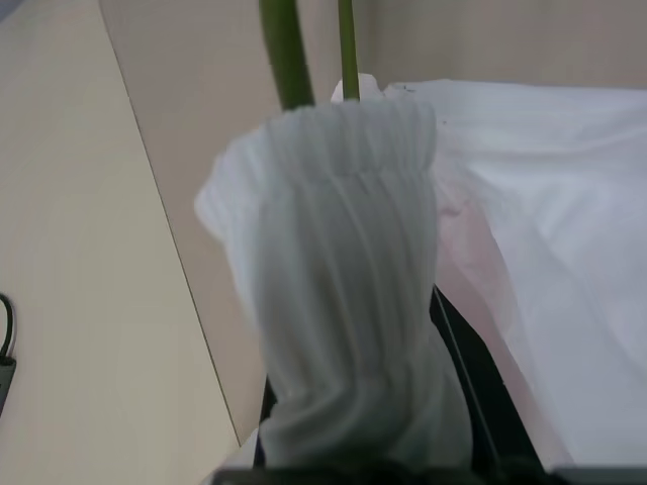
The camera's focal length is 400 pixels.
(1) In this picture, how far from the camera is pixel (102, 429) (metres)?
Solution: 0.331
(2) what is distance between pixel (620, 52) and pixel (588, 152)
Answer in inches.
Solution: 2.4
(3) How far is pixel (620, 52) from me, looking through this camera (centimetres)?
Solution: 21.7
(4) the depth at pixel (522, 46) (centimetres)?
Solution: 24.0
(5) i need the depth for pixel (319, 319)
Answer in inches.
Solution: 2.8
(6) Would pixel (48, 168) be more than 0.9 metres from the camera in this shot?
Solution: no
